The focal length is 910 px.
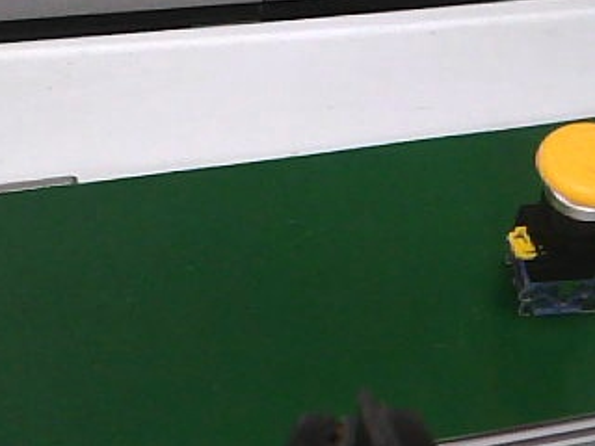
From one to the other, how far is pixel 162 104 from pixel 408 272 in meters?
0.220

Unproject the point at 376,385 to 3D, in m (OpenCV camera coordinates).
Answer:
(0.029, 0.060, 0.334)

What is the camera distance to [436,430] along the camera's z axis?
0.322 meters

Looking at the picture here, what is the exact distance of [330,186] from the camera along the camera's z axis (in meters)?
0.397

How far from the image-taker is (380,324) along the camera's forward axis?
1.154 feet

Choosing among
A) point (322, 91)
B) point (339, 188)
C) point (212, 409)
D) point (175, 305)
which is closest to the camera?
point (212, 409)

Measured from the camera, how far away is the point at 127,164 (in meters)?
0.499

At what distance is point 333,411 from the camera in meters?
0.328

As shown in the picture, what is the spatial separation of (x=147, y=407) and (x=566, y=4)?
40.2 centimetres

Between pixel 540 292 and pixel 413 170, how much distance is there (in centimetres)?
8.9

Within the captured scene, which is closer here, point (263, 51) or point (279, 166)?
point (279, 166)

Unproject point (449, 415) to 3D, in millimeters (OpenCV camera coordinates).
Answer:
(55, 70, 325)

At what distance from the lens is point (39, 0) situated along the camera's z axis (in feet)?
1.811

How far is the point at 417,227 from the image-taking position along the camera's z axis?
1.254 feet

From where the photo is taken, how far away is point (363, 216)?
1.268 feet

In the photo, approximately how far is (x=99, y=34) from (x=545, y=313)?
34.6 centimetres

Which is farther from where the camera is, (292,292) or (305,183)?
(305,183)

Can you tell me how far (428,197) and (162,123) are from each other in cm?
18.8

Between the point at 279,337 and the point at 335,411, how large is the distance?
1.49 inches

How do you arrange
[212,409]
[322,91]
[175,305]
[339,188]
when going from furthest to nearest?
1. [322,91]
2. [339,188]
3. [175,305]
4. [212,409]

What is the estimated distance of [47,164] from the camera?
1.635ft

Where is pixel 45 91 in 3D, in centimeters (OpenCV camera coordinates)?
(-14.3, -7.4, 53.5)

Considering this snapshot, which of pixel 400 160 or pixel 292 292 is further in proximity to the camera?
pixel 400 160
